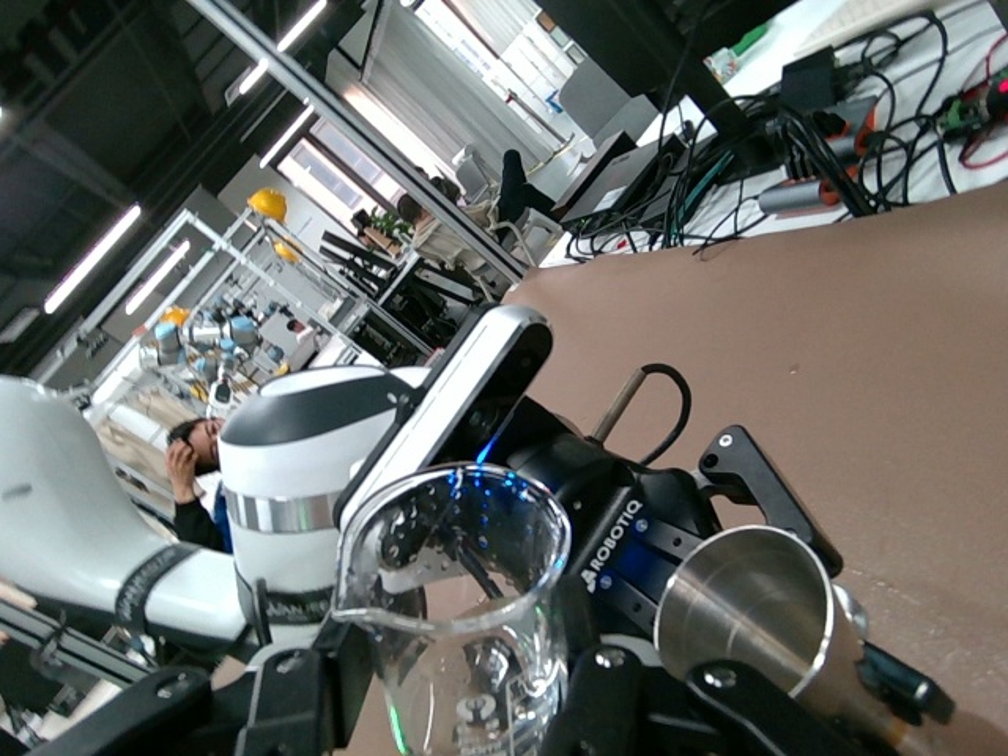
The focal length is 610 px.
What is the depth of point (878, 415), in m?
0.417
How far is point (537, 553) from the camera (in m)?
0.152
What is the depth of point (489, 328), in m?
0.251
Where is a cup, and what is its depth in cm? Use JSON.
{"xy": [452, 558], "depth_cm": 16.0}
